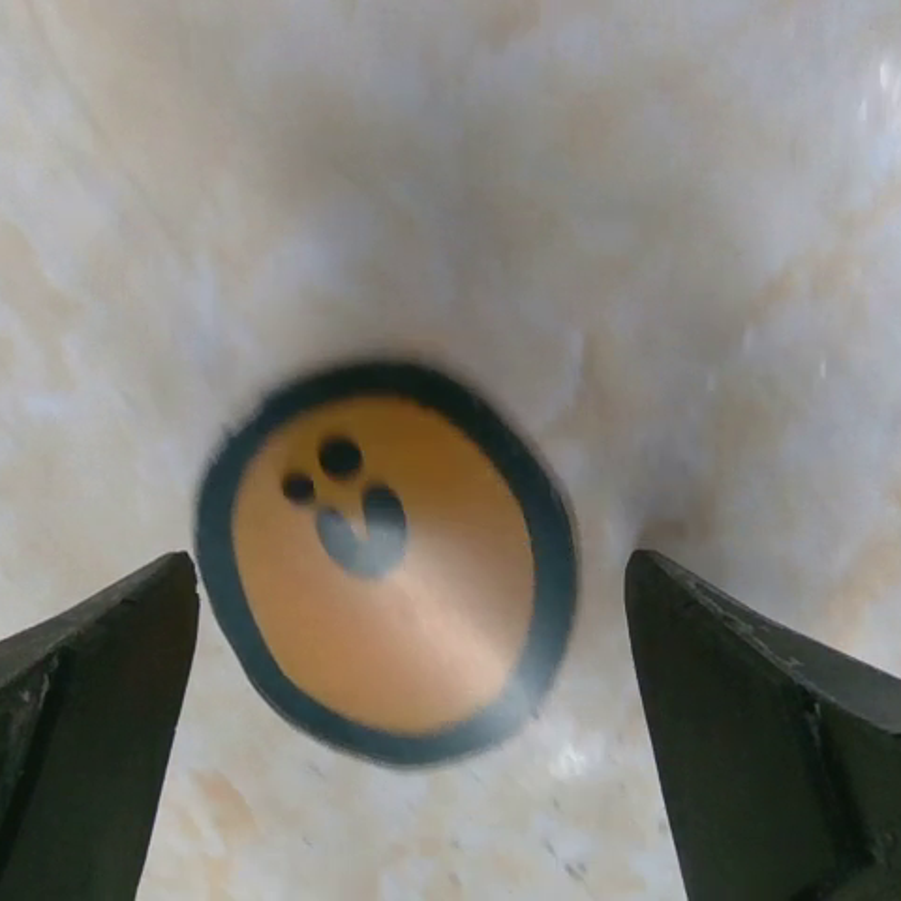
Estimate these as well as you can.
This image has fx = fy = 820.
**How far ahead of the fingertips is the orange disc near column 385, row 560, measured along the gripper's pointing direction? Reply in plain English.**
In the pointing direction, the distance still to close between the jaws and the orange disc near column 385, row 560 is 12 mm.

